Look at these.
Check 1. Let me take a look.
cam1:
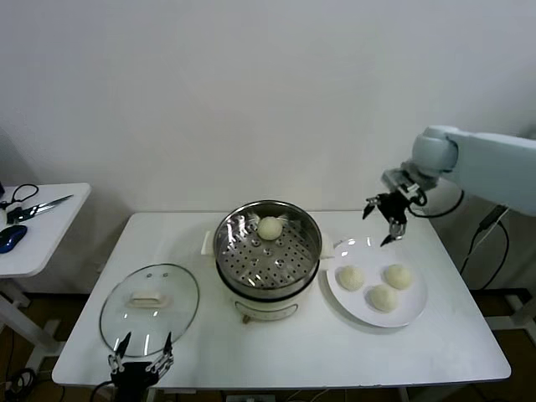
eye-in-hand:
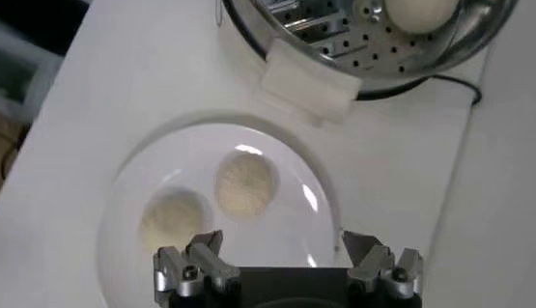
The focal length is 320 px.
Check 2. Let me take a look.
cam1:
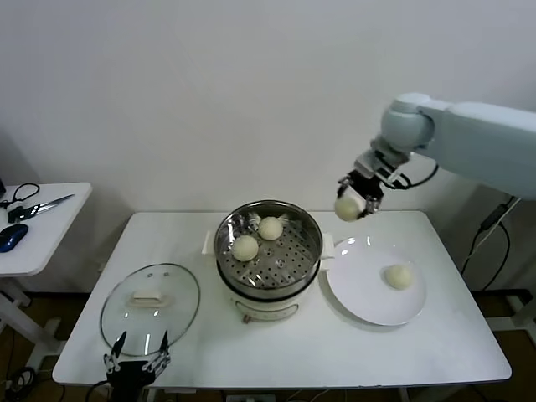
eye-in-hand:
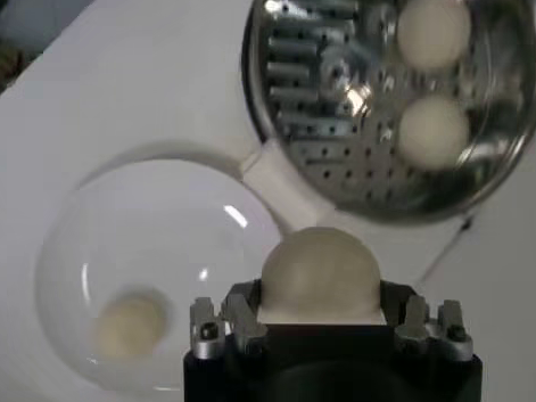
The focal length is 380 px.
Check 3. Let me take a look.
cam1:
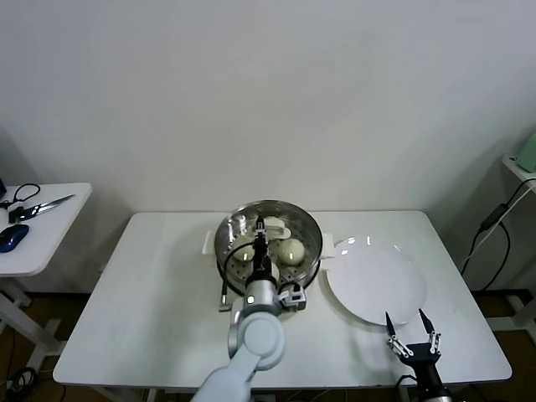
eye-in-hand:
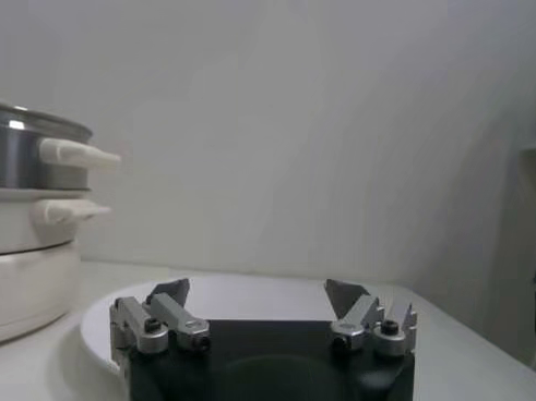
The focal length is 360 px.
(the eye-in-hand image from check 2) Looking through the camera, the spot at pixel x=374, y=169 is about 40cm away.
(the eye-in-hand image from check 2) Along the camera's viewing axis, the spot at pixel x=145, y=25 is 48cm out.
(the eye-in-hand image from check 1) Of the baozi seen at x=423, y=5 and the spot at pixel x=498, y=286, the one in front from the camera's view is the baozi seen at x=423, y=5.
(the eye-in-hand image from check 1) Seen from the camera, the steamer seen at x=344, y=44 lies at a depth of 34cm.
